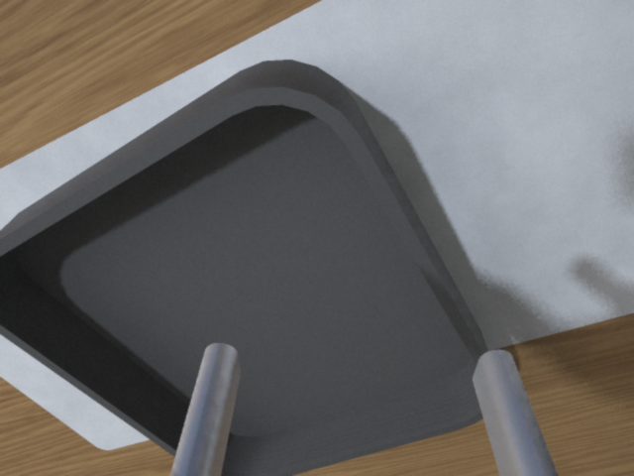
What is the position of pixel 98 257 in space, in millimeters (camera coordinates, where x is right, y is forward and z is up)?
(-152, 316, -13)

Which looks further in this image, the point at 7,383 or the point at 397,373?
the point at 7,383

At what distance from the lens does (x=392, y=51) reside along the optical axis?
23.3cm

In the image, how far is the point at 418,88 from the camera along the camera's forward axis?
9.62 inches

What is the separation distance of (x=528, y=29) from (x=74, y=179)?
26.4 cm

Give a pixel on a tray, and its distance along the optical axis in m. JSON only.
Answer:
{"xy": [250, 279], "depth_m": 0.324}

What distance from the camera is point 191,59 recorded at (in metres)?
0.240

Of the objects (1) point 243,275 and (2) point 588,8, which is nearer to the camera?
(2) point 588,8

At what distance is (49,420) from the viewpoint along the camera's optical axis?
44.5 centimetres

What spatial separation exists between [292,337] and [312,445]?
116mm

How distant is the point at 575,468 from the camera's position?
469mm

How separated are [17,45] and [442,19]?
0.721 feet

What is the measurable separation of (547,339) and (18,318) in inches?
15.32

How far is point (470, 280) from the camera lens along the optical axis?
32.2 cm

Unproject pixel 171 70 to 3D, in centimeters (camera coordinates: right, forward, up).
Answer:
(-7.8, 24.3, 9.0)

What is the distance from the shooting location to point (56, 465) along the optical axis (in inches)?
19.54

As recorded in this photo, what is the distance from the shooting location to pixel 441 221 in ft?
0.964
